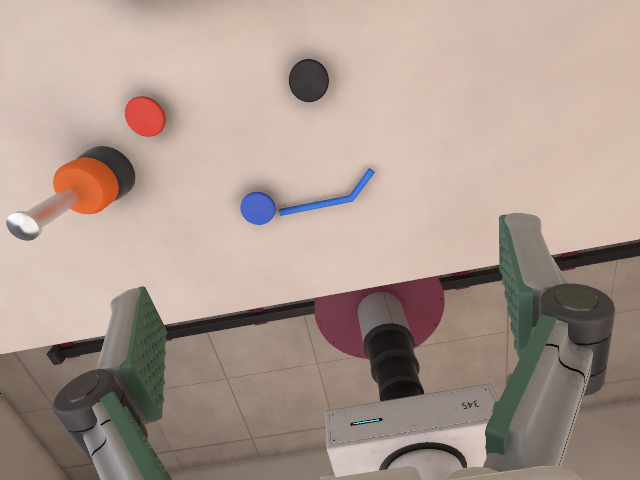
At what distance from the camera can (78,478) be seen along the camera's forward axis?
2.22 meters

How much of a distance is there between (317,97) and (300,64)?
4.8cm

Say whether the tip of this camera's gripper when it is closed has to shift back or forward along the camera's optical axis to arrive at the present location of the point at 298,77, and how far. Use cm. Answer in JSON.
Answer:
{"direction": "forward", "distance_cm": 38.1}

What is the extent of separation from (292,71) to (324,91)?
5.1cm

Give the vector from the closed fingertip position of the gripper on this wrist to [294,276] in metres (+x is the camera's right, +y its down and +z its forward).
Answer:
(-0.047, 0.052, 0.556)

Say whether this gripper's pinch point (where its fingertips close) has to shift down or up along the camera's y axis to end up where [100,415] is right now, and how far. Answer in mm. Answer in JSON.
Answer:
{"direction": "down", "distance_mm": 29}

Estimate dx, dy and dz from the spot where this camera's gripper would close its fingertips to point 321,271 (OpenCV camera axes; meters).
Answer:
(0.002, 0.042, 0.553)

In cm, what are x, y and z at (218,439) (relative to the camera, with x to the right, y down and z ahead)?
(-54.4, 107.0, 210.0)

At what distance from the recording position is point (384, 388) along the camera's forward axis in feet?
3.47

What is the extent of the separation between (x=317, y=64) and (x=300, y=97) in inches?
1.92

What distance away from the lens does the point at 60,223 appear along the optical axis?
65.7 cm

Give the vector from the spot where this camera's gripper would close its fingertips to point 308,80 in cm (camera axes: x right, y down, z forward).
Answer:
(-1.7, -23.5, 38.3)

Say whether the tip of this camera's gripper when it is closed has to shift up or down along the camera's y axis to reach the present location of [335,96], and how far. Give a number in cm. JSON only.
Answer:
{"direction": "up", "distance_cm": 22.6}

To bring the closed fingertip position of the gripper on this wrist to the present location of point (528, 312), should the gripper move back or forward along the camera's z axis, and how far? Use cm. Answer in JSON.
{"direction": "back", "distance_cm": 5.0}

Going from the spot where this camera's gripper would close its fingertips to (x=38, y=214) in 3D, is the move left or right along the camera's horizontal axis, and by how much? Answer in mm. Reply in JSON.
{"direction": "left", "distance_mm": 323}

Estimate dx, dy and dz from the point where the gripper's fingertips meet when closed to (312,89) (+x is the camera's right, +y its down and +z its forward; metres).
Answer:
(-0.011, -0.225, 0.388)

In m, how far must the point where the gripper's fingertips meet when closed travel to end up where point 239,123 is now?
0.49

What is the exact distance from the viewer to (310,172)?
627 mm

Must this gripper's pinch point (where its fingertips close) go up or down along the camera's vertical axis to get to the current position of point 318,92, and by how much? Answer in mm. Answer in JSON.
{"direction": "up", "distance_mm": 221}

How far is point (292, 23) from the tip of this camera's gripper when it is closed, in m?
0.49
